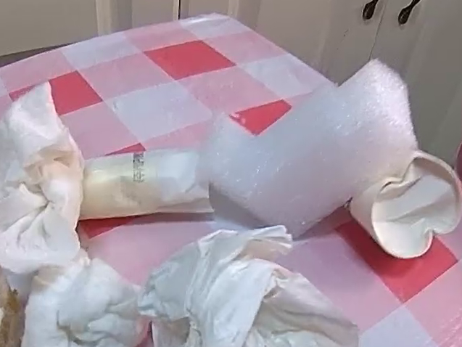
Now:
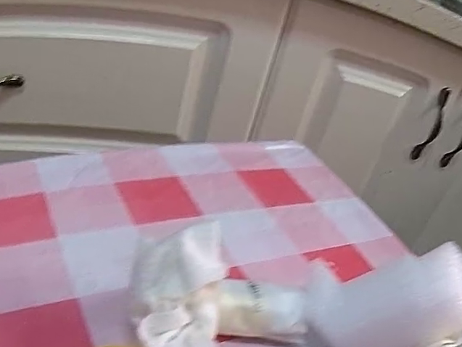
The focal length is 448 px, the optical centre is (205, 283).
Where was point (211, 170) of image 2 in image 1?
[116, 56]
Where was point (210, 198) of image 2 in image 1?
[114, 83]
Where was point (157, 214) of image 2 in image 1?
hidden
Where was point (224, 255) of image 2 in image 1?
[124, 135]
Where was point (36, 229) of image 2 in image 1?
out of view
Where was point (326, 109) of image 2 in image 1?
out of view
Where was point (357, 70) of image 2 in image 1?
out of view
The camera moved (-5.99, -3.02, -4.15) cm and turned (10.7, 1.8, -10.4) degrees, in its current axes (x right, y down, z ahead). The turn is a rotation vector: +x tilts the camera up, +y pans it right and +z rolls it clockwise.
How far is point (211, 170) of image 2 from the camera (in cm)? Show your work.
Same point in image 1: (116, 56)
Lens distortion: too large to triangulate
Depth by eye: about 39.5 cm
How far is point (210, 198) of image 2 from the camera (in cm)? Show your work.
Same point in image 1: (114, 83)
Lens distortion: too large to triangulate
Depth by eye: about 36.5 cm
